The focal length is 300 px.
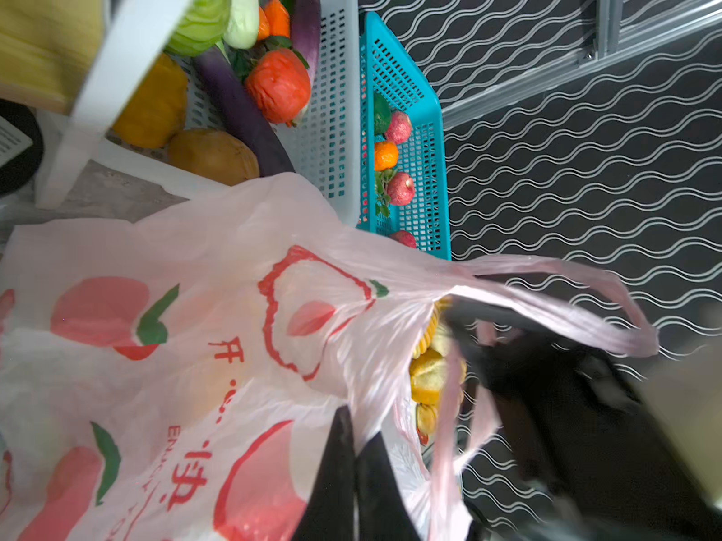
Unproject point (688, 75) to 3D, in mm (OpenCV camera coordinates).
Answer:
(582, -324, 524)

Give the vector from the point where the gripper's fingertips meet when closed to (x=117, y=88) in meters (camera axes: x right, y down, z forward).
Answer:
(-0.082, -0.104, 0.003)

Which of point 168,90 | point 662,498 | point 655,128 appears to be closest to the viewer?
point 662,498

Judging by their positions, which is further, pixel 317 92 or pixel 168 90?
pixel 317 92

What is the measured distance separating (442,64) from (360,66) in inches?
11.82

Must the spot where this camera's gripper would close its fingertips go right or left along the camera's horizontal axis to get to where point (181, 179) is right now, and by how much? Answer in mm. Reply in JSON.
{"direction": "left", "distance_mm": 117}

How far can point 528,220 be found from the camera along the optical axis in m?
0.678

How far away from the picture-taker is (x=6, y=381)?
15.4 cm

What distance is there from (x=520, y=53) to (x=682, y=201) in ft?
1.277

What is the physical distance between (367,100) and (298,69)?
0.109 metres

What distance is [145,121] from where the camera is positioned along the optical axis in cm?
22.6

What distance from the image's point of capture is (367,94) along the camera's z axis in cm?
39.6

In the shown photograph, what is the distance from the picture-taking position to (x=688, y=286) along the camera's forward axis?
0.523 m

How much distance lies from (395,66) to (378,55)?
41mm

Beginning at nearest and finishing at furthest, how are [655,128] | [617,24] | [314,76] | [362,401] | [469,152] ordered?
1. [362,401]
2. [314,76]
3. [617,24]
4. [655,128]
5. [469,152]

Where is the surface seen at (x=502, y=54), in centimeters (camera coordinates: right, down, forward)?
(28.6, -41.1, 59.4)

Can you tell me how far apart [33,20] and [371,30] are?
1.400ft

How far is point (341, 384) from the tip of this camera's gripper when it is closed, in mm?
15

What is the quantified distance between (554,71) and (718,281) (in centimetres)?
46.7

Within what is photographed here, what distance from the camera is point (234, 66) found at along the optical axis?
31.9 cm

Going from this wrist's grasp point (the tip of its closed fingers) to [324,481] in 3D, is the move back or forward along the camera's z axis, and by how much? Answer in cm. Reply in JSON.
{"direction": "back", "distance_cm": 2.6}

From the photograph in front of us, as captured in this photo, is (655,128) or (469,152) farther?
(469,152)

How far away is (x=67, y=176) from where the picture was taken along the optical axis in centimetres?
16.5

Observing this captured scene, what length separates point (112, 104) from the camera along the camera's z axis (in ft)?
0.354

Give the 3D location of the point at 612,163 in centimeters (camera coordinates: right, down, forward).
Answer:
(49.3, -19.7, 58.7)

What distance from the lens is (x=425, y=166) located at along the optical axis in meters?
0.609
